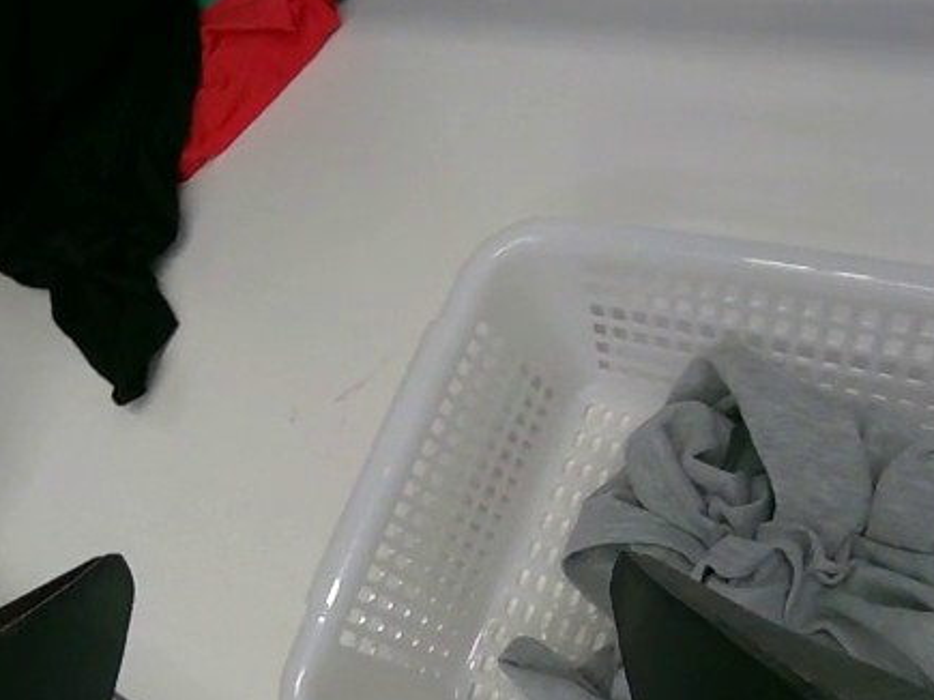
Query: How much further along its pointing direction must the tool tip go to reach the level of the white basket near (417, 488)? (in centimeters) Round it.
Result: approx. 16 centimeters
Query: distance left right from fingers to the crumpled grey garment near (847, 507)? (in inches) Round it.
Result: 7 inches to the right
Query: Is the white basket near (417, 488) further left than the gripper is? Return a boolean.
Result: false
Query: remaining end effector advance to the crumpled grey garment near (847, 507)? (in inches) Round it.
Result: approx. 4 inches
